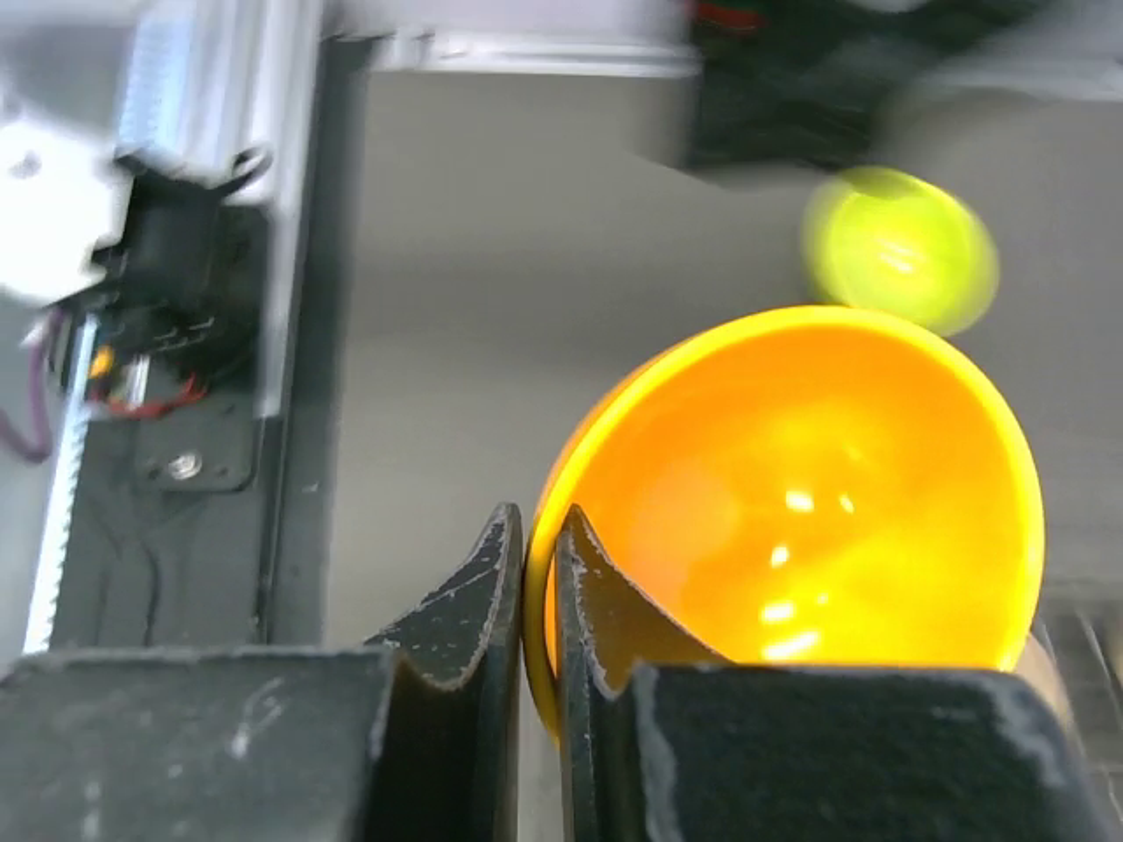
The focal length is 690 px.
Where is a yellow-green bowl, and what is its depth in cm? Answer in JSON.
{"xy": [895, 246], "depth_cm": 46.8}
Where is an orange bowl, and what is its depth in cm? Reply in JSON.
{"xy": [809, 478], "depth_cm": 17.5}
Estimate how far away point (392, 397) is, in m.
0.448
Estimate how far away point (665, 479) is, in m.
0.173
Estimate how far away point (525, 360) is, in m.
0.460
